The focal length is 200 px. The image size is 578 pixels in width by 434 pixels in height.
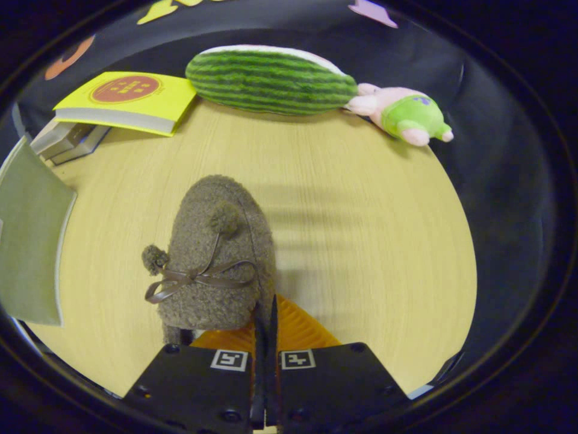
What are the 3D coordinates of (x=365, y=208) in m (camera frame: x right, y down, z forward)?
(0.098, -0.013, 0.241)

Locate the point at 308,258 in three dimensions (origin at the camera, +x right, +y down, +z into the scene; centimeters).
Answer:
(2.1, 5.0, 20.3)

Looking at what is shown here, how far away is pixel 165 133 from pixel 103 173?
0.436ft

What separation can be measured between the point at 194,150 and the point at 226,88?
4.88 inches

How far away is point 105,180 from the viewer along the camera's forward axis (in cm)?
20.4

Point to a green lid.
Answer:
(26,241)

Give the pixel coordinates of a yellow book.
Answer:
(129, 99)

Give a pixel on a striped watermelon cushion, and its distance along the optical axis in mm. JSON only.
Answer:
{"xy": [271, 80], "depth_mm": 209}

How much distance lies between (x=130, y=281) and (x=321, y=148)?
12.75 inches

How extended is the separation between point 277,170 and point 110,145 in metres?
0.33

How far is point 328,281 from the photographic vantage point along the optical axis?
0.20m

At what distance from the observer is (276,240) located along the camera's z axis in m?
0.21

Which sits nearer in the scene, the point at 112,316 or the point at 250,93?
the point at 112,316

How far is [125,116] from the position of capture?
0.18 meters

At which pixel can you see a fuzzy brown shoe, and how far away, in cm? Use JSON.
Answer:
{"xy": [217, 253], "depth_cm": 11.4}

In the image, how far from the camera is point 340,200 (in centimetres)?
24.0

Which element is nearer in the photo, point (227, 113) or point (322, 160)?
point (322, 160)

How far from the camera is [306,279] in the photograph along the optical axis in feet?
0.63

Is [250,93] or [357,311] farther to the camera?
[250,93]

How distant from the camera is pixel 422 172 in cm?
30.0

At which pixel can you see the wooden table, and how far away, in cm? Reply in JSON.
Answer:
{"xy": [356, 241], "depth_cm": 22.0}

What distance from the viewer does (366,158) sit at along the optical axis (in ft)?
0.93
